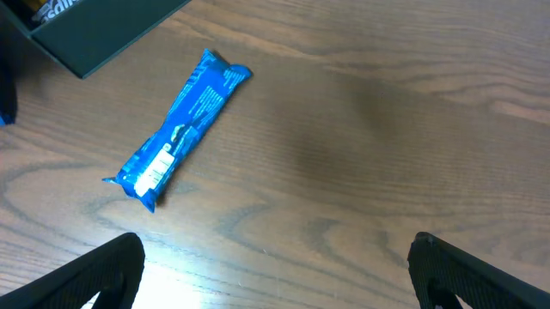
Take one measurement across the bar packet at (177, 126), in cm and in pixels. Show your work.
True size ≈ 16.8 cm
Endpoints: (128, 195), (225, 61)
Apparent size = √((225 − 128)² + (195 − 61)²) = 165 px
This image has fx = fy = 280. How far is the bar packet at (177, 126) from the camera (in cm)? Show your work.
Distance from the camera = focal length × true size ÷ apparent size = 280 × 16.8 ÷ 165 = 28.5 cm
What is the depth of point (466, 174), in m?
0.334
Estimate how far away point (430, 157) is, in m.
0.335
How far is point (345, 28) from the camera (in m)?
0.365
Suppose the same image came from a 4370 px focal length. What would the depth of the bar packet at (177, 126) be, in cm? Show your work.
Distance from the camera = focal length × true size ÷ apparent size = 4370 × 16.8 ÷ 165 = 444.9 cm
